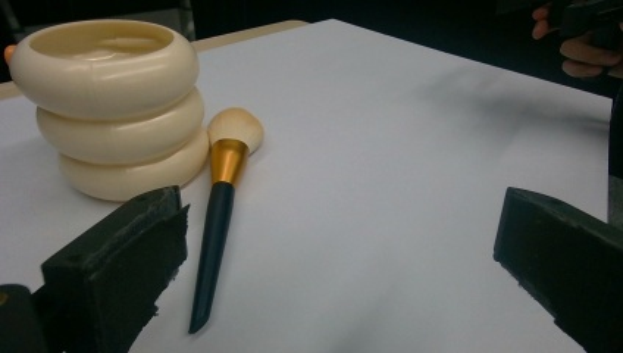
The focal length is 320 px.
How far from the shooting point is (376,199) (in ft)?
0.832

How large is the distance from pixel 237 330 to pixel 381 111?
287 mm

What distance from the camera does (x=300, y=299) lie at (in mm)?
181

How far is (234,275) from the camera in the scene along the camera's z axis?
0.188m

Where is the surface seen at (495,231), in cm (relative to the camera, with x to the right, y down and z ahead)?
(14.0, 4.2, 23.9)

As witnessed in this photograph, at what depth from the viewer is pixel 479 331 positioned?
17.7 centimetres

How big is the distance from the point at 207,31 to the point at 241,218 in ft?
5.835

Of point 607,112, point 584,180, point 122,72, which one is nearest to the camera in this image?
point 122,72

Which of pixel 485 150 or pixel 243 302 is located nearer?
pixel 243 302

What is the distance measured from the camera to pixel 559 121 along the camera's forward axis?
400 mm

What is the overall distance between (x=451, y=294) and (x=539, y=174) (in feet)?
0.623

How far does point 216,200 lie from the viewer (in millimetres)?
210

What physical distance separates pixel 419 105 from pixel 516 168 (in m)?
0.137

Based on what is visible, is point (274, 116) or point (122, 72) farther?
point (274, 116)

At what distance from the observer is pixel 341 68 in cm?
46.5

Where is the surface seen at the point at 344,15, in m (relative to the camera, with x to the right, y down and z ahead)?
(0.115, -0.537, 1.059)

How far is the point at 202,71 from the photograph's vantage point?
411 mm

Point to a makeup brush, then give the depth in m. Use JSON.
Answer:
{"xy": [222, 206], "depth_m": 0.209}
